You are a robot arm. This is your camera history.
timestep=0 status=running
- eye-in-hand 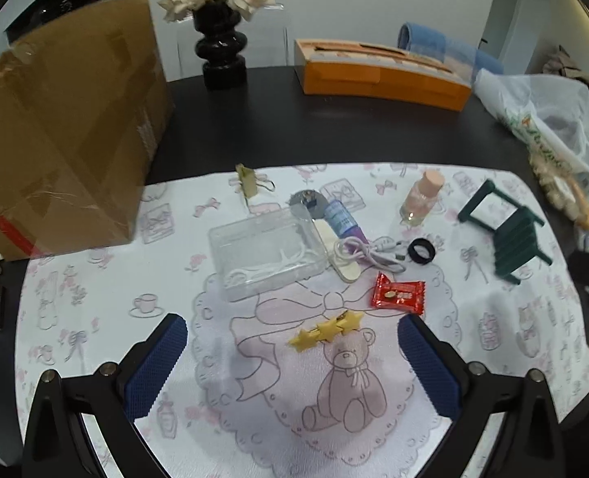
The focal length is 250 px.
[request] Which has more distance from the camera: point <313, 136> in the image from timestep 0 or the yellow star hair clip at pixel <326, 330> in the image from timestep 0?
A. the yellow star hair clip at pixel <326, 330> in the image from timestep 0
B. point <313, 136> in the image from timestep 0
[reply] B.
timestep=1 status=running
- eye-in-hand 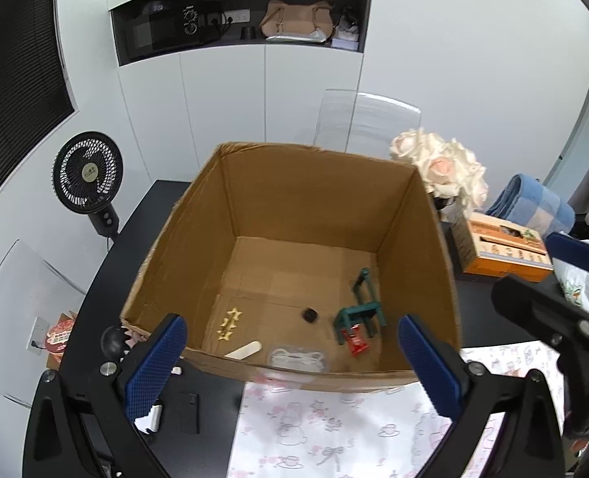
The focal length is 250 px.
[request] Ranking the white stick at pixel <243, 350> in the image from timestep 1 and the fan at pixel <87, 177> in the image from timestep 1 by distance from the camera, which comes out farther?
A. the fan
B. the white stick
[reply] A.
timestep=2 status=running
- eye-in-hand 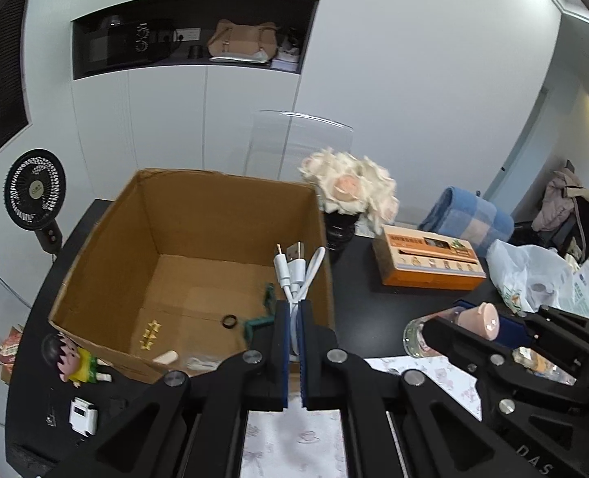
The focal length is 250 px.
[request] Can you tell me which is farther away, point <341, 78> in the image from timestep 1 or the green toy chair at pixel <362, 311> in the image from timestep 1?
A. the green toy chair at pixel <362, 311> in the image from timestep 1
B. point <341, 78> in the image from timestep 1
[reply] B.
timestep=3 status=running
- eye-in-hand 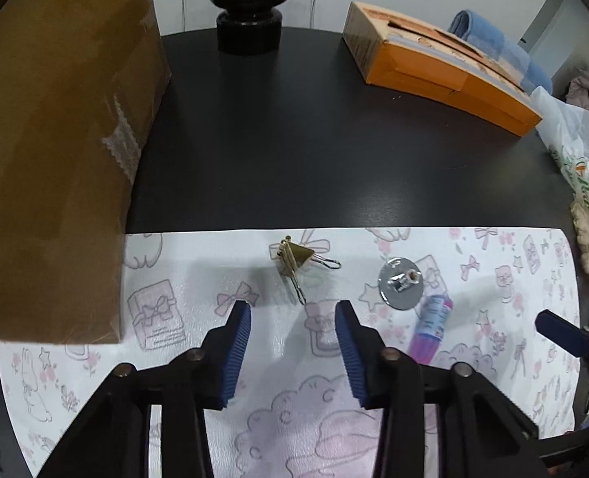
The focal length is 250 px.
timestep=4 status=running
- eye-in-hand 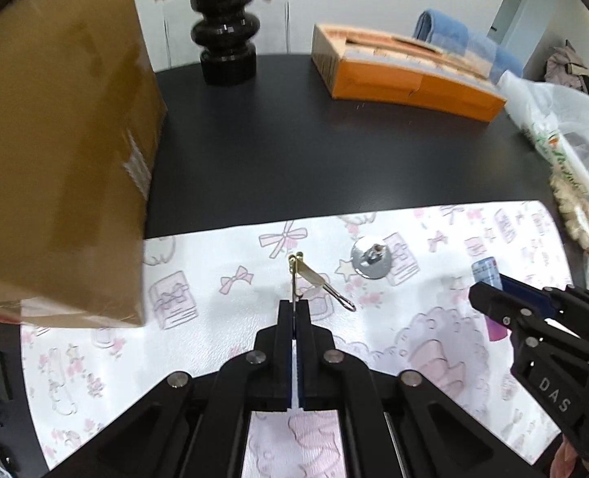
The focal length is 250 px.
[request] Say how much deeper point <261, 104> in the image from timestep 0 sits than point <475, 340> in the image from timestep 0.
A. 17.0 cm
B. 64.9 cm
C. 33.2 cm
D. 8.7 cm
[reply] A.
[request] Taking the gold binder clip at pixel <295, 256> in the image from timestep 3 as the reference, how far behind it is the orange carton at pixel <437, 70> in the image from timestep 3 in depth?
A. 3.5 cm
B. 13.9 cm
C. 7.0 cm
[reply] C.
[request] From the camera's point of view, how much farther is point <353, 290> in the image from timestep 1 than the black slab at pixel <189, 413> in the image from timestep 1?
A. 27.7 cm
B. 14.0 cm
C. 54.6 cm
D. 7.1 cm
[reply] B.
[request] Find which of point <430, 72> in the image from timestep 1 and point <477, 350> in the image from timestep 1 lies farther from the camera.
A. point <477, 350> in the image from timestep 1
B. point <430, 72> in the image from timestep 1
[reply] B.
